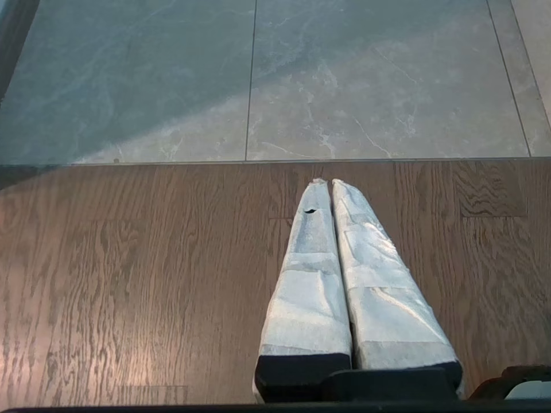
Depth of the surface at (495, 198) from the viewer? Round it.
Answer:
I'd estimate 75 cm.
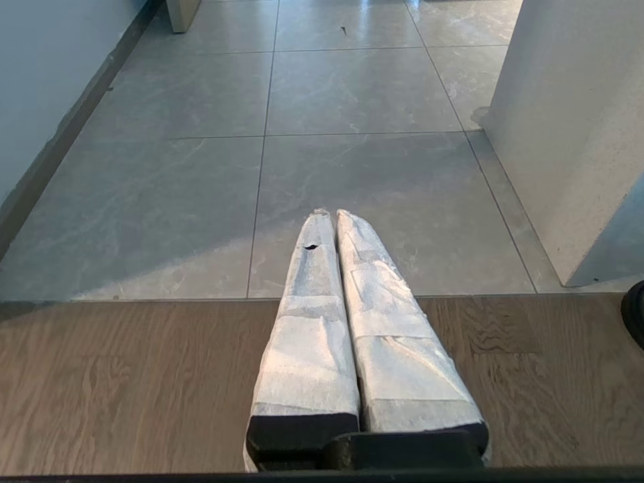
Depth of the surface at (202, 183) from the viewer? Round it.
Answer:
I'd estimate 121 cm.
